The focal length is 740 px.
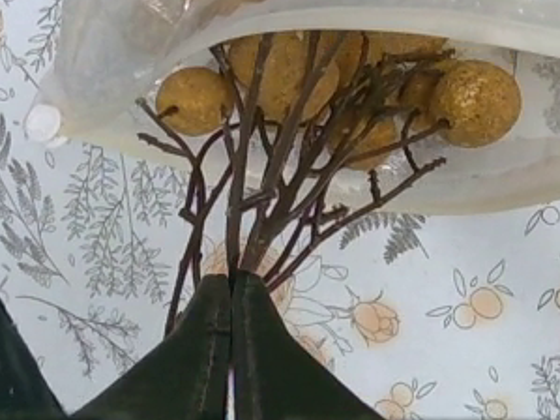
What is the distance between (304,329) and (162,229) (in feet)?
0.25

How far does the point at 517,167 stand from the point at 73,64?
0.19 metres

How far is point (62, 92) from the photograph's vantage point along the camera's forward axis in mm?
318

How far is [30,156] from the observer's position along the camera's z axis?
336 millimetres

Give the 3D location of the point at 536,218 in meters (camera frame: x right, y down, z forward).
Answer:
(0.097, 0.003, 0.283)

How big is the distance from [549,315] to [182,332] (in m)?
0.21

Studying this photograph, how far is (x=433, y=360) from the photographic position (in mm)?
300

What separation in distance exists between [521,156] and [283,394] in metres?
0.22

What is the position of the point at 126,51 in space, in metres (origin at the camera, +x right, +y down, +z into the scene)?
(-0.063, -0.065, 0.296)

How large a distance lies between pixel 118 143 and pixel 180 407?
0.836ft

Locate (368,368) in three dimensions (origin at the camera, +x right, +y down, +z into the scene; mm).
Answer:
(36, 65, 307)

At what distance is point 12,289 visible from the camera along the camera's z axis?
347 millimetres

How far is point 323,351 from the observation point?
0.31m

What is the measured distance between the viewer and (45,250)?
340mm

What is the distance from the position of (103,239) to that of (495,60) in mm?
182

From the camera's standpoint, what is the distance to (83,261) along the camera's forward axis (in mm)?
336

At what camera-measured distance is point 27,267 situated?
34.4 cm

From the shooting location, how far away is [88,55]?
1.004ft
